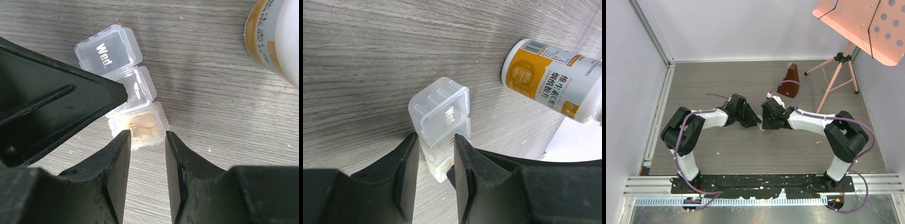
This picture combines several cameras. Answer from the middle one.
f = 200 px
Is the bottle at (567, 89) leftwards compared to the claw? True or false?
false
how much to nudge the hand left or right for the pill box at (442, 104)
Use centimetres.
Approximately 0.5 cm right.
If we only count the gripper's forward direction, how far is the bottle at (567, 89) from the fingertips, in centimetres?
2.9 cm forward.
